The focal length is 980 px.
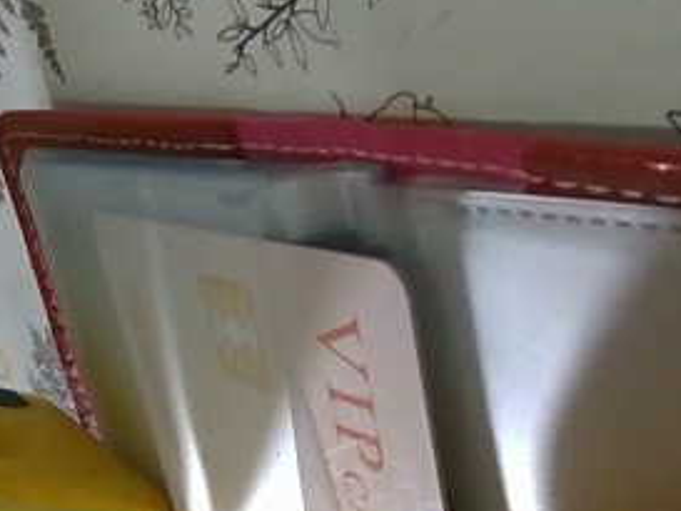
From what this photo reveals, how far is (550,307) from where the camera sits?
3.07 inches

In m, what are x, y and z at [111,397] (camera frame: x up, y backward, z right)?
(-0.020, -0.138, -0.032)

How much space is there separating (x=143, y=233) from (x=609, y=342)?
0.194 feet

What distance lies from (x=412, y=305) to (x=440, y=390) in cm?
1.1

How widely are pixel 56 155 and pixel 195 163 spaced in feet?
0.11

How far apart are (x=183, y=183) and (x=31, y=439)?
0.06 m

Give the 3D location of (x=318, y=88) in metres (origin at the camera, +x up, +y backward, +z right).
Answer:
(0.016, -0.097, -0.002)

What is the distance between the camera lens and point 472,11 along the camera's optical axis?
7.8 cm

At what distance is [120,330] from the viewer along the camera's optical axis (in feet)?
0.42

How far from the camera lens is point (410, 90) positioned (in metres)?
0.09

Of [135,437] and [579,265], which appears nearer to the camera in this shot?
[579,265]

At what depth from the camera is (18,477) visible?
0.436 ft

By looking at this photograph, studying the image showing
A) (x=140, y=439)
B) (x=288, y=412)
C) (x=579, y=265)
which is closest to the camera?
(x=579, y=265)

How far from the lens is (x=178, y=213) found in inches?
4.21

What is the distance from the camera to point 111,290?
12.5 centimetres

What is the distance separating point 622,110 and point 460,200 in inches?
0.66

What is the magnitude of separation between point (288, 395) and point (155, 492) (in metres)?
0.04

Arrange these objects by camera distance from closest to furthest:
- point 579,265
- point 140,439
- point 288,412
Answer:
point 579,265
point 288,412
point 140,439

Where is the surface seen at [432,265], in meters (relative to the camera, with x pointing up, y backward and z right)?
(-0.001, -0.087, 0.008)

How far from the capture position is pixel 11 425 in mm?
147

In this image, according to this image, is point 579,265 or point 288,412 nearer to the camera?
point 579,265

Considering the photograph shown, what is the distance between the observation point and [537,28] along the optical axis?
0.07 m
